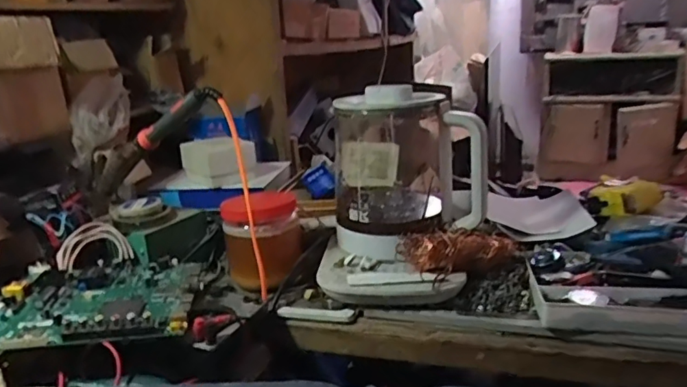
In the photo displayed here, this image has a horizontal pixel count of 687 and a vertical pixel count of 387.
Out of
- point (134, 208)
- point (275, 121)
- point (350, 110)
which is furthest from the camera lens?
point (275, 121)

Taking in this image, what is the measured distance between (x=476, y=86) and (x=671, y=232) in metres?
1.587

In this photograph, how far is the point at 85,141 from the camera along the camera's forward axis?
2.516ft

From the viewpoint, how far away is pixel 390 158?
78.6cm

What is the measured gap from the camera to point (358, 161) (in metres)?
0.810

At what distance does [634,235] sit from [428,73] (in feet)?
5.526

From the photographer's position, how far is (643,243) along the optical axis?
61.9cm

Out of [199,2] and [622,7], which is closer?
[199,2]

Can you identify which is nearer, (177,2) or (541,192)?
(541,192)

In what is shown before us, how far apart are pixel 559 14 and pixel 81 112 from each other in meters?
2.492

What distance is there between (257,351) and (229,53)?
2.380 feet

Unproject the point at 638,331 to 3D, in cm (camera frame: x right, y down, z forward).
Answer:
(27.6, 12.9, 50.7)

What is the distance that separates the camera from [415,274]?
0.595 metres

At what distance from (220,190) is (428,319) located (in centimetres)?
44.0

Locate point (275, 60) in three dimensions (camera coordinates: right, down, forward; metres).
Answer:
(-0.138, -0.269, 1.098)

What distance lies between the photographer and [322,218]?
78.7 centimetres

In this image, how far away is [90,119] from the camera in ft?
2.492

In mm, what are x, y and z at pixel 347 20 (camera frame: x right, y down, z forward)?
(12, -456, 1428)

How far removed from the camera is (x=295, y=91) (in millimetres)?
1876

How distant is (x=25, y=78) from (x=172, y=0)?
44.7 cm

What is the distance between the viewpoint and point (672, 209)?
24.86 inches

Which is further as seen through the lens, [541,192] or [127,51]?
[127,51]

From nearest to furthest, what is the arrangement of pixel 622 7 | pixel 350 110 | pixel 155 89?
1. pixel 350 110
2. pixel 155 89
3. pixel 622 7
